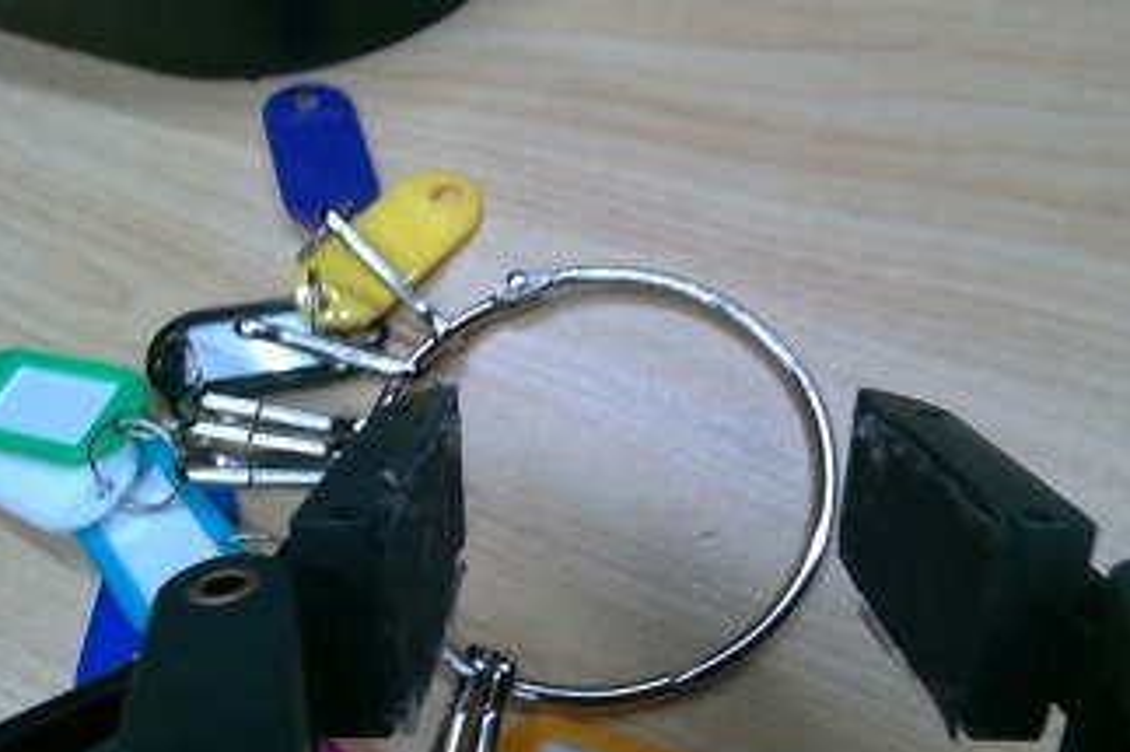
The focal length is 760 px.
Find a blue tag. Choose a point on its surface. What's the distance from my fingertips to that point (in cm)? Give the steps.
Where the fingertips would meet: pixel (653, 477), depth ≈ 11.2 cm
Blue tag: pixel (313, 131), depth ≈ 17.7 cm
Ahead = object depth - fingertip depth = 17.7 - 11.2 = 6.5 cm
Right of the fingertips ≈ -7.4 cm
Down from the fingertips ≈ -7.6 cm
Total distance = √(ahead² + right² + down²) = √(6.5² + (-7.4)² + (-7.6)²) = 12.4 cm
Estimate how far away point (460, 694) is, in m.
0.124
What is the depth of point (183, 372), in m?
0.148
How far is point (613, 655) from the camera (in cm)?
12.8
